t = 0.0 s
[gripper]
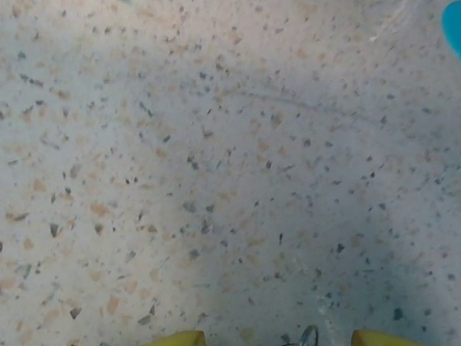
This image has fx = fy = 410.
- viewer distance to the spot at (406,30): 20.2 cm
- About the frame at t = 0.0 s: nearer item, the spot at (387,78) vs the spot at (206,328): the spot at (206,328)
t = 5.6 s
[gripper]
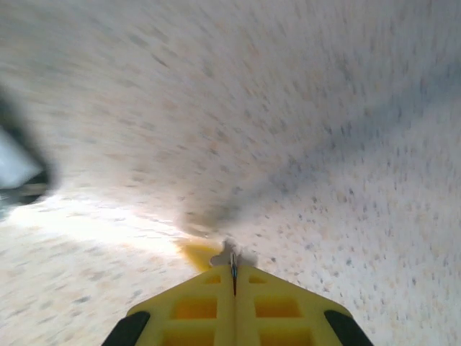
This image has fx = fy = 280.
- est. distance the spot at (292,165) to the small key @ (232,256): 5.7 cm
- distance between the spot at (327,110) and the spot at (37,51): 13.2 cm
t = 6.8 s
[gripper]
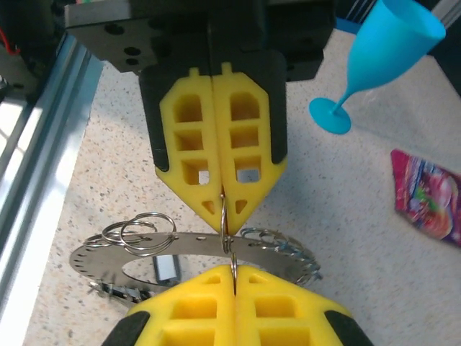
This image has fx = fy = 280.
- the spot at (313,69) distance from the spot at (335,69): 43.5 cm
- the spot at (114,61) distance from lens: 11.9 cm
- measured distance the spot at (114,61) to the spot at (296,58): 8.2 cm
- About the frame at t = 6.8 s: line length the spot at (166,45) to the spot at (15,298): 23.0 cm
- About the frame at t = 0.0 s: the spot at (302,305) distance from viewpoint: 11.6 cm
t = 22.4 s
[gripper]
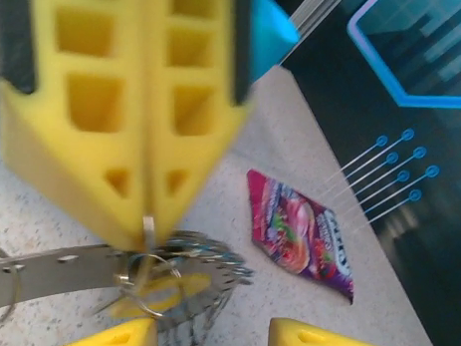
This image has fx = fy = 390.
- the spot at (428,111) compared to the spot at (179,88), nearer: the spot at (179,88)
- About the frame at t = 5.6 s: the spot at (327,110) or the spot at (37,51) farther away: the spot at (327,110)
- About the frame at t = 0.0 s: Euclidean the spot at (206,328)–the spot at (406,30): 17.6 cm
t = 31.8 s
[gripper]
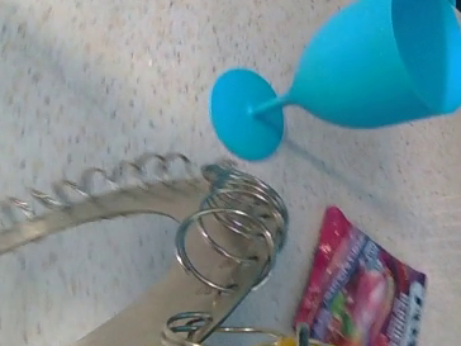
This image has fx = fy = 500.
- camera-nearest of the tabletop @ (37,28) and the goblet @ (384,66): the goblet
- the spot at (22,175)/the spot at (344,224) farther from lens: the spot at (344,224)
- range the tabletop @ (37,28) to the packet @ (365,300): 31.3 cm
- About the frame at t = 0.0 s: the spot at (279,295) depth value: 11.6 cm
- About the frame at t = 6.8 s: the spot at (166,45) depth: 10.4 cm
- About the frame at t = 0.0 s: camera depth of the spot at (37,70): 13.5 cm
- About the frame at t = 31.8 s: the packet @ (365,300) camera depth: 40.6 cm
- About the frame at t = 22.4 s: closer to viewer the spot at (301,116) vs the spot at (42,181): the spot at (42,181)
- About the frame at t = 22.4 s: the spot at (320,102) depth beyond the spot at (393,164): 13.5 cm
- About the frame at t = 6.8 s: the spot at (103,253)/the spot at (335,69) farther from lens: the spot at (335,69)
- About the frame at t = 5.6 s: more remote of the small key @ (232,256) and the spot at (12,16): the small key @ (232,256)
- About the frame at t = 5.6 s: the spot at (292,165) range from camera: 14.5 cm
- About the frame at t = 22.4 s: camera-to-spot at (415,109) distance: 64.7 cm
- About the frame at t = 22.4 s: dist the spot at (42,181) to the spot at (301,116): 70.4 cm
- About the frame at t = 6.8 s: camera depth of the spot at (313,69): 14.2 cm
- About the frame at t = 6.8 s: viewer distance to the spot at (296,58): 13.3 cm
